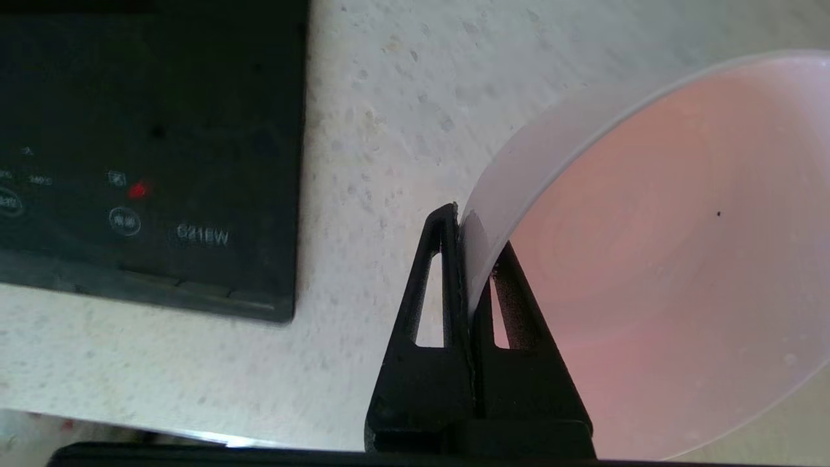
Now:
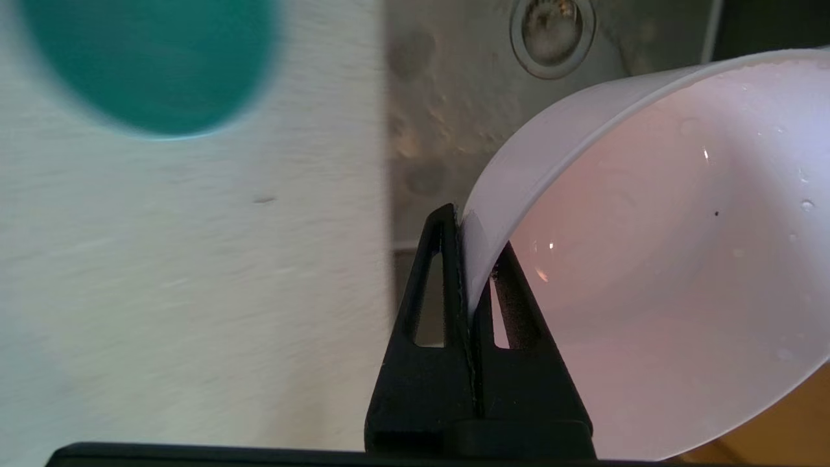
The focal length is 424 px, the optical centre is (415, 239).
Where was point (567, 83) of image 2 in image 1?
out of view
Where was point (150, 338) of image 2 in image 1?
[610, 226]
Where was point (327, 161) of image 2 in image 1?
out of view
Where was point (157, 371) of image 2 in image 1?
[586, 277]
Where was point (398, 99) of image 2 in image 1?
out of view
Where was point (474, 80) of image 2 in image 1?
out of view
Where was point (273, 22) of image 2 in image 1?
out of view
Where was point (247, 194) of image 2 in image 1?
out of view
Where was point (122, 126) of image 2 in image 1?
out of view
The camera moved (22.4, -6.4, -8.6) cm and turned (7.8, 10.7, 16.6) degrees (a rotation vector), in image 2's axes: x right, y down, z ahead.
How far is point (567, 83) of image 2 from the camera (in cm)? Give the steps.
Match in image 1: out of view, so can't triangulate
Depth: about 52.9 cm
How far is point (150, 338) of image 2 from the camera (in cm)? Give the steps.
Match in image 1: (610, 226)
Lens distortion: small
Without the rotation = (610, 226) rotated by (-7.8, -10.7, -16.6) degrees = (518, 241)
Shift in x = 518 - 150 = 368 px
Pixels from centre = 518 - 415 = 103 px
Depth = (focal length * move right - pixels from centre * move ahead) / shift = (424 * 22.4 - 103 * (-8.6)) / 368 = (9497.6 - (-885.8)) / 368 = 10383.4 / 368 = 28.2 cm
